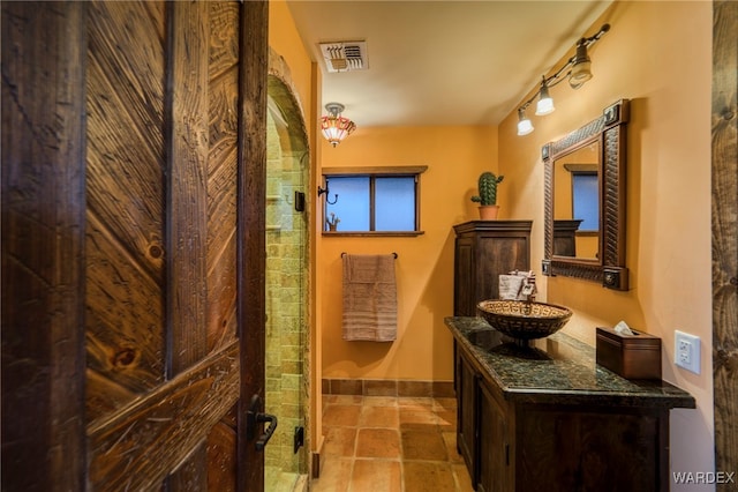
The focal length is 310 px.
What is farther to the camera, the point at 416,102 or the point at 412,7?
the point at 416,102

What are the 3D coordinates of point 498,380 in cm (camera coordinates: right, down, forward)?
(50, 52, 121)

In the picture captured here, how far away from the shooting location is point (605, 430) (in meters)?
1.15

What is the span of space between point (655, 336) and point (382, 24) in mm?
1896

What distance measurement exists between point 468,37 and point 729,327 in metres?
1.71

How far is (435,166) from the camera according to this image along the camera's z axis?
305 centimetres

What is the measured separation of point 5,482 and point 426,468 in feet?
7.36

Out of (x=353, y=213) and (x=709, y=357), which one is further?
(x=353, y=213)

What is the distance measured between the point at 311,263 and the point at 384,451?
56.6 inches

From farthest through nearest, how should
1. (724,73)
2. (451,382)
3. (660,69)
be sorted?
(451,382) → (660,69) → (724,73)

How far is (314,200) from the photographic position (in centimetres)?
198

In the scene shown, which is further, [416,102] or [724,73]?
[416,102]

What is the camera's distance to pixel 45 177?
342mm

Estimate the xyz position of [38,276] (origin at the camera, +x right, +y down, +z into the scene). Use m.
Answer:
(-0.35, 0.03, 0.33)

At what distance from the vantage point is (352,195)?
3170mm

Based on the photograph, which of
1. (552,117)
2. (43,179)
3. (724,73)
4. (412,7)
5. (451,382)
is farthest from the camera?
(451,382)

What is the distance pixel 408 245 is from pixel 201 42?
2569 millimetres

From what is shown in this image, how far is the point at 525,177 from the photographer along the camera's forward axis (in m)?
2.45

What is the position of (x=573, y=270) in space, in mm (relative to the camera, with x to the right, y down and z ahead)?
(1160, 141, 1778)

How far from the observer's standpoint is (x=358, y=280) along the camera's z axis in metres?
2.97

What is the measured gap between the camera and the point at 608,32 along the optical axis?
5.06 feet

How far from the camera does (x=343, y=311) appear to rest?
9.76 ft

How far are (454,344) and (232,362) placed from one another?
243cm
